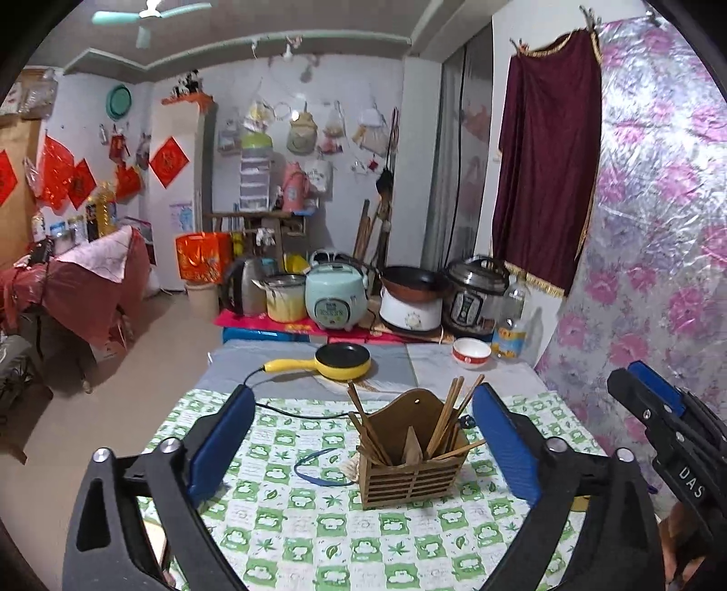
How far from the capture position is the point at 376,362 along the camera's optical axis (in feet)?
2.664

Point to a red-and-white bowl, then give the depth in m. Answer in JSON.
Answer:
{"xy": [471, 353], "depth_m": 0.779}

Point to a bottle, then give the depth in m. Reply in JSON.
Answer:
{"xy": [511, 328], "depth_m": 0.789}

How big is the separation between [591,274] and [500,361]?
0.406 m

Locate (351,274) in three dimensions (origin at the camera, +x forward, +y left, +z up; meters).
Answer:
(0.921, 0.045, 0.116)

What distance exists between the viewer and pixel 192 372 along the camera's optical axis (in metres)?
1.288

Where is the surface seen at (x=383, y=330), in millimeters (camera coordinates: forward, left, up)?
(986, -66, -73)

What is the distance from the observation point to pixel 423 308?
2.994ft

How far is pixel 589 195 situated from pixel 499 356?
1.891ft

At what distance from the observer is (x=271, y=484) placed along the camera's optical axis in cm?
37.8

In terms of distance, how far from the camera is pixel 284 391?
638mm

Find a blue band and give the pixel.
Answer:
[318,468]

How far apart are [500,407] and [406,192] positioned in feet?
7.432

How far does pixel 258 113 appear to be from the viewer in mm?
1840

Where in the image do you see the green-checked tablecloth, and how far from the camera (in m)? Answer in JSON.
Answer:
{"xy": [318, 532], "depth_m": 0.307}

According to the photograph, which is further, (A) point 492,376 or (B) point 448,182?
(B) point 448,182

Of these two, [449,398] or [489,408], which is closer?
[489,408]

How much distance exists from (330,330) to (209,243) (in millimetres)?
1287

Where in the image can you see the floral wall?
(659, 273)

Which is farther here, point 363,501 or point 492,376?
point 492,376

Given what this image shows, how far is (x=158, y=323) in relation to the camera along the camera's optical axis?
1.716 metres

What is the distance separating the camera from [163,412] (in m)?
0.997

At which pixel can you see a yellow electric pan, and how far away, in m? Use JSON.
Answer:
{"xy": [343, 362], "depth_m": 0.720}
